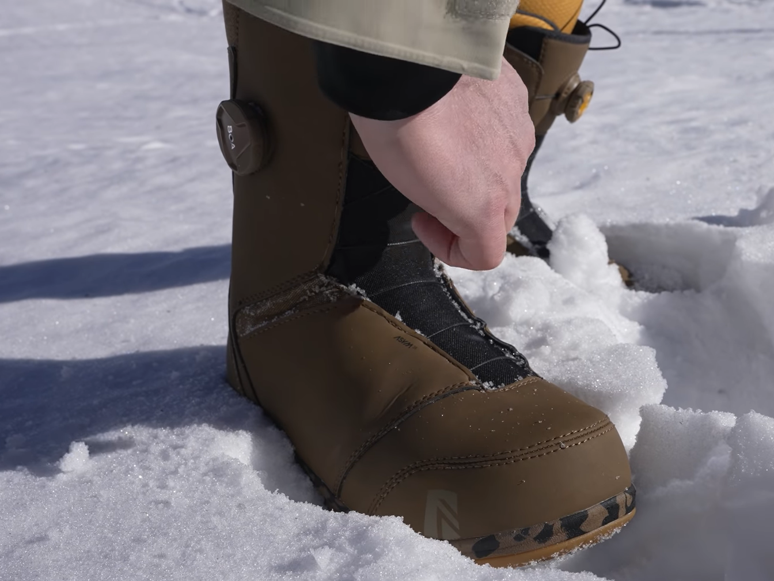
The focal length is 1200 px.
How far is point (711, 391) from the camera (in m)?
0.886
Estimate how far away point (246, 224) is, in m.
0.756
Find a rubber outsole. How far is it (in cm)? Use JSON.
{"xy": [560, 546], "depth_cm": 64.2}
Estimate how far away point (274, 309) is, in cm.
74.6
